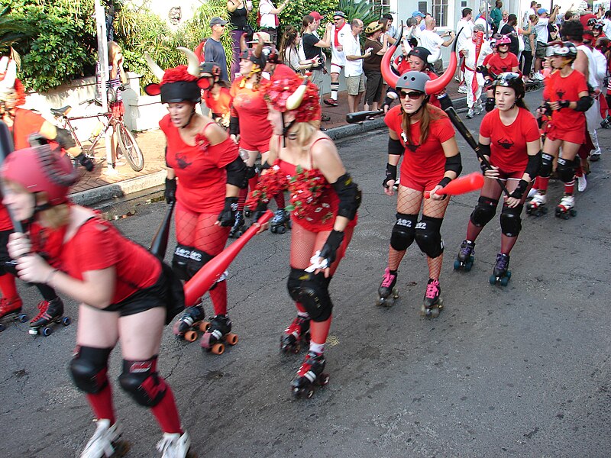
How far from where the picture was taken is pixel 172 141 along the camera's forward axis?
424cm

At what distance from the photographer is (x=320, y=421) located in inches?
142

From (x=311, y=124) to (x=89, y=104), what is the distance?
705 cm

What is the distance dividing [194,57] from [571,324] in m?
3.49

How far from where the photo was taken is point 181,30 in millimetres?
12484

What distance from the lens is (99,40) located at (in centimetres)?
847

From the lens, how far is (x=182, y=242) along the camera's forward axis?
4.27 meters

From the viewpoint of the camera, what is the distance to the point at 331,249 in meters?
3.57

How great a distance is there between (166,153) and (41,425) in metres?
1.99

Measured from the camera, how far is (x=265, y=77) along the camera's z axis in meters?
6.44

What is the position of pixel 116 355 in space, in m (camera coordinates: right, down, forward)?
(-1.40, 0.93, 4.40)

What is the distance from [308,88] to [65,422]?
2.56 meters

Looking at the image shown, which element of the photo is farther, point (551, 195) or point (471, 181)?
point (551, 195)

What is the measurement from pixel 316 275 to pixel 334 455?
106cm

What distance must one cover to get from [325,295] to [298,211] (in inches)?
22.1

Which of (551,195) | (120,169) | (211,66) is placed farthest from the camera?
(120,169)

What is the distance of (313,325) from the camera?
385 cm

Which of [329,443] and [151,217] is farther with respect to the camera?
[151,217]

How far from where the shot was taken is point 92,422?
3660mm

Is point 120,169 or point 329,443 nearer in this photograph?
point 329,443

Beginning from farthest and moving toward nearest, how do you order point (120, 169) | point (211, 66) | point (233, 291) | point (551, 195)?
point (120, 169), point (551, 195), point (211, 66), point (233, 291)

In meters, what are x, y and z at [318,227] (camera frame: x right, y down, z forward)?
(0.09, -0.01, 3.90)

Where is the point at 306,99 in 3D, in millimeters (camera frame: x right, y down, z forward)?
(7, -803, 3691)
